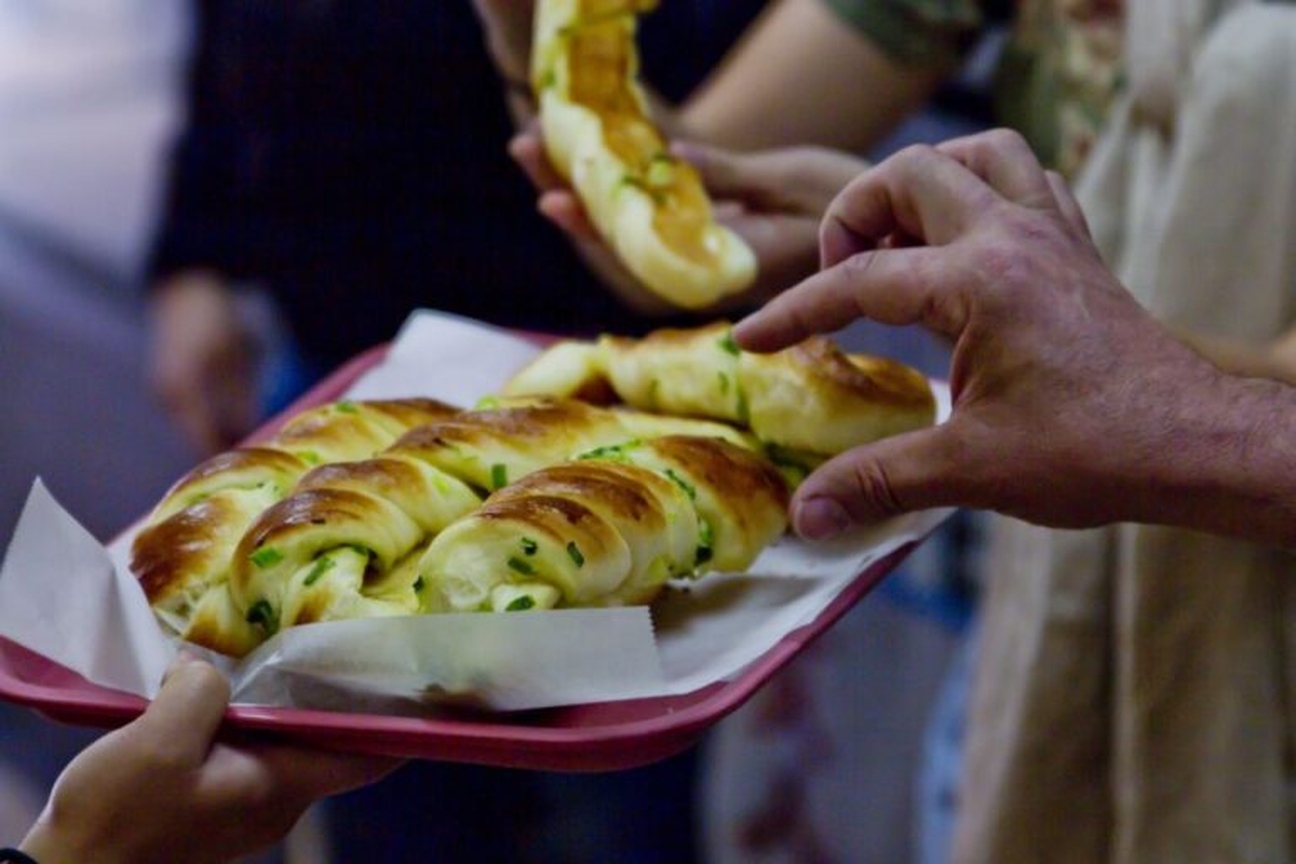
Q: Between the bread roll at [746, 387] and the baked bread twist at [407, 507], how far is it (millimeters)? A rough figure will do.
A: around 158 mm
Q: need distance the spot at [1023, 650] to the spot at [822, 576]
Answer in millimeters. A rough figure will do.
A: around 268 mm
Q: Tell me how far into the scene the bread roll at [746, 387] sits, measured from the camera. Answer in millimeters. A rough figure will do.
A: around 972 mm
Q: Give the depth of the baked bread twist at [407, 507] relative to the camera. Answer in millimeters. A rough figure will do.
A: around 878 mm
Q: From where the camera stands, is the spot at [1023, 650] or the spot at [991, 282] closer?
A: the spot at [991, 282]
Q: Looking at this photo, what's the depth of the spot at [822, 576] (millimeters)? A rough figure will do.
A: around 916 mm
